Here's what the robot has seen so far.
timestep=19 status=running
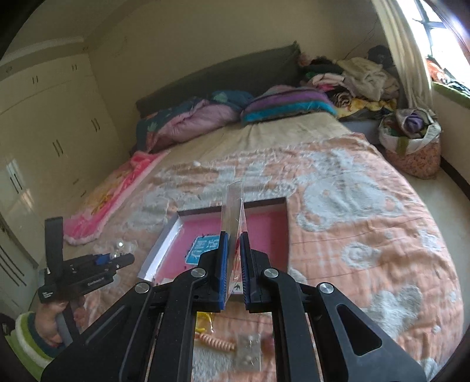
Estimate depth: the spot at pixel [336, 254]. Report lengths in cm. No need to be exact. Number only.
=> 27
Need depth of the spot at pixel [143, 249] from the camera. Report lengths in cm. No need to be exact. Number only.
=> 44
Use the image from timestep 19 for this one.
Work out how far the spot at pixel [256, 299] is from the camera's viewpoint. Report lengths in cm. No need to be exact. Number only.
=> 7
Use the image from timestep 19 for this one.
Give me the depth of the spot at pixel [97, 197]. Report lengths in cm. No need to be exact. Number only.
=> 103
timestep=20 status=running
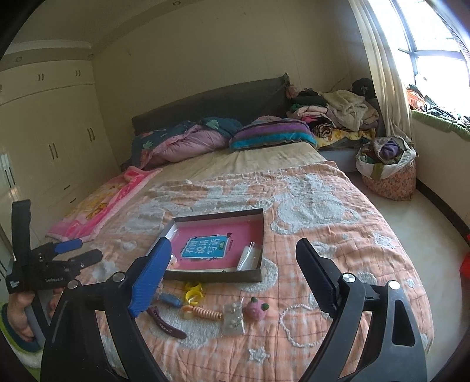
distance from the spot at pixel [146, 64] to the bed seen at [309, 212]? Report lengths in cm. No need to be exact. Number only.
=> 286
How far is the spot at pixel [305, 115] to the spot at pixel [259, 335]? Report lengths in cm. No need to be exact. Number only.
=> 166
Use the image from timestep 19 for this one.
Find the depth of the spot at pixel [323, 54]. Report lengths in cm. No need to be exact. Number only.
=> 140
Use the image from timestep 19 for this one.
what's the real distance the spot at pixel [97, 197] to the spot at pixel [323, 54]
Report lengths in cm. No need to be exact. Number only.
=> 259
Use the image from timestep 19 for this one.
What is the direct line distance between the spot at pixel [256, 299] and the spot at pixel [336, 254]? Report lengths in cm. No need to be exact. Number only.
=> 27
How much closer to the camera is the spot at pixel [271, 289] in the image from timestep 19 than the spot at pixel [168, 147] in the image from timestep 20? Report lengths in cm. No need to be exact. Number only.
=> 133
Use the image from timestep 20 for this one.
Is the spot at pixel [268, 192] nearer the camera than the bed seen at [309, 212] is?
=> No
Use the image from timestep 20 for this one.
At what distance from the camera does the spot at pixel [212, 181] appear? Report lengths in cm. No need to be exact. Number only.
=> 86
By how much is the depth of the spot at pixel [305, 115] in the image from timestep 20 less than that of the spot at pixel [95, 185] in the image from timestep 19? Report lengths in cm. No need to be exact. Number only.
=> 56
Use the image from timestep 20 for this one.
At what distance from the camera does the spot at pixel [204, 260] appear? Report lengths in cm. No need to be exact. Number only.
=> 42
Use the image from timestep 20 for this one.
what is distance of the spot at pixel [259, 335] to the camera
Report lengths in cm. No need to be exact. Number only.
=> 23
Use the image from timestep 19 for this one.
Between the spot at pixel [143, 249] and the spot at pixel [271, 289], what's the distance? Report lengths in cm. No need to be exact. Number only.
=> 47
